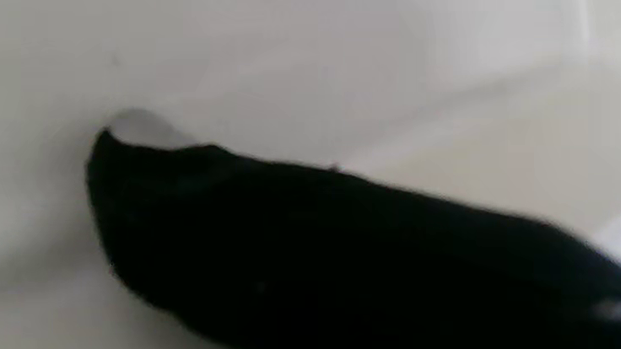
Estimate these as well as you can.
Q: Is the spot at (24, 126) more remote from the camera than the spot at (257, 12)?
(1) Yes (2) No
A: (2) No
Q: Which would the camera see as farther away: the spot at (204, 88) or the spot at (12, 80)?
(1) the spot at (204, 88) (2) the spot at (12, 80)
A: (1) the spot at (204, 88)
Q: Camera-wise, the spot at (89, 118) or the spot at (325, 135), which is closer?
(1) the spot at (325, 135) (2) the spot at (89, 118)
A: (2) the spot at (89, 118)
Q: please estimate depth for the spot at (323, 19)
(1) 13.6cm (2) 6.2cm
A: (1) 13.6cm
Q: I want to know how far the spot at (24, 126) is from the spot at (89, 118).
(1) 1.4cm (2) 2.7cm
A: (1) 1.4cm
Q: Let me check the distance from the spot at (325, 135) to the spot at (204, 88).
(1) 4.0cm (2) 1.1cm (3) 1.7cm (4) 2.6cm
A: (1) 4.0cm
